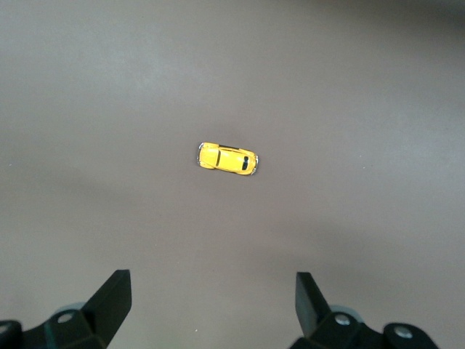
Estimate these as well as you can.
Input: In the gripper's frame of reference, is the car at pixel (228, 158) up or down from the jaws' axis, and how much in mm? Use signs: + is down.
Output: -50
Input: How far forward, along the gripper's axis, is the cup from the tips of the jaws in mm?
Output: Can't see any cup.
